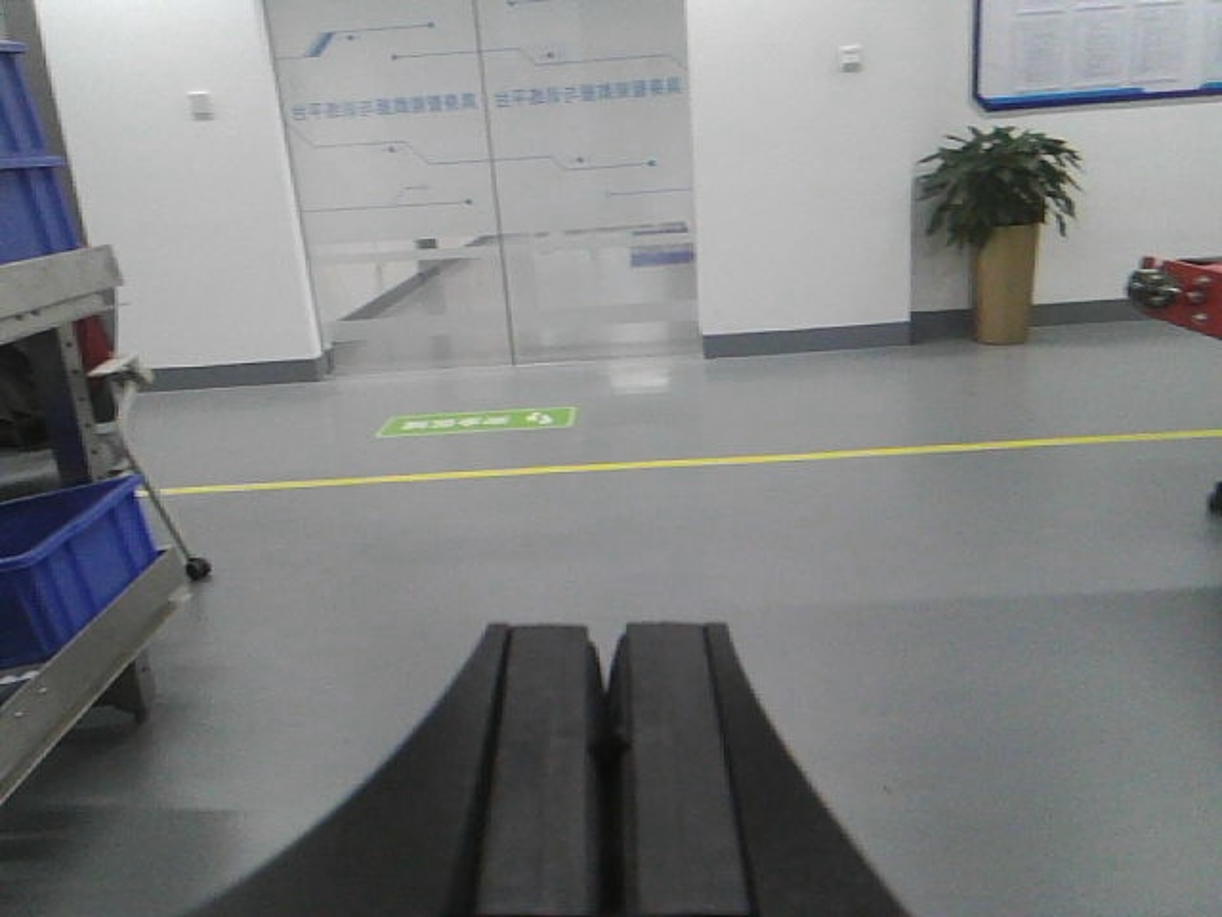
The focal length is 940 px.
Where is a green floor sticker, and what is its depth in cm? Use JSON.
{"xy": [524, 419], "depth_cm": 355.7}
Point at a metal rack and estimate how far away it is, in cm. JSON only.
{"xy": [52, 291], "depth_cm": 148.0}
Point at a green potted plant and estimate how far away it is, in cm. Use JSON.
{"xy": [1003, 180], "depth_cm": 401.4}
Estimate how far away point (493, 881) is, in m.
0.078
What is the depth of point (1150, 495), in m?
2.470
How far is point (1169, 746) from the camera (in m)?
1.502
